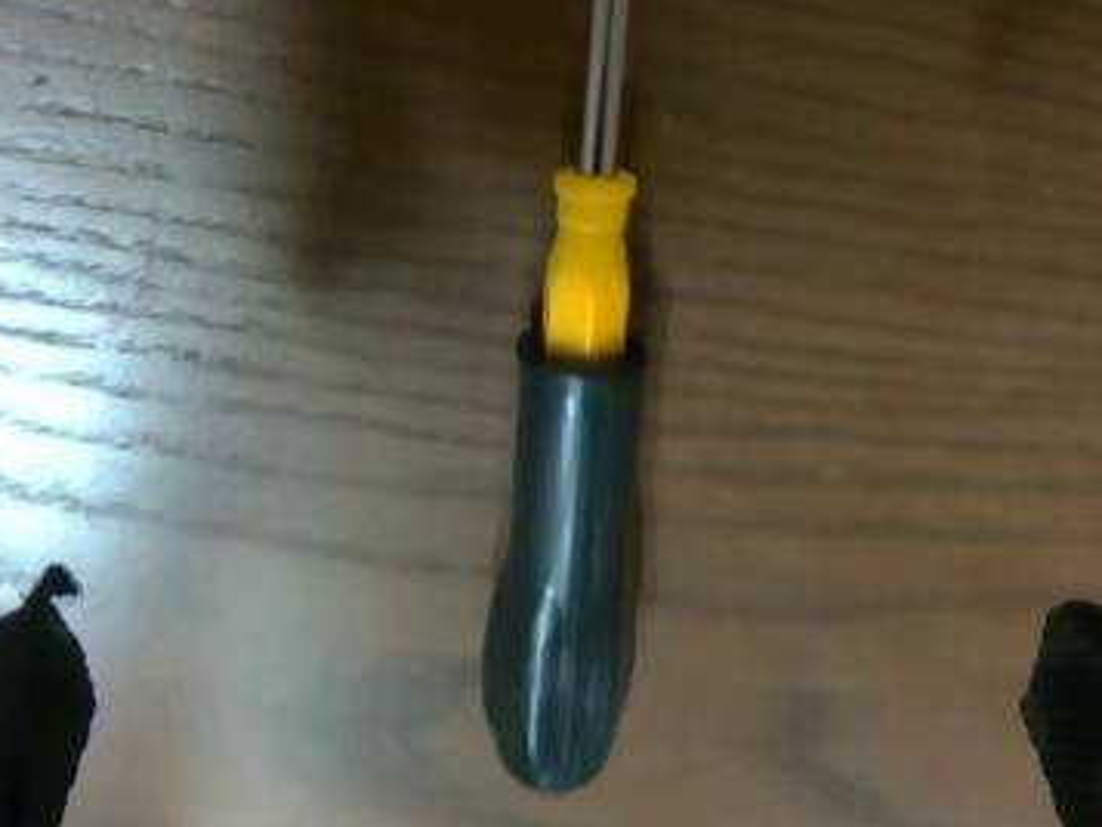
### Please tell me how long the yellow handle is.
about 2.3 centimetres

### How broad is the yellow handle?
about 1.0 centimetres

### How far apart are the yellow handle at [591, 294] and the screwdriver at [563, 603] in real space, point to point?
about 4.6 centimetres

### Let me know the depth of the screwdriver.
about 14.3 centimetres

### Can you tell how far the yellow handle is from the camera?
about 12.9 centimetres

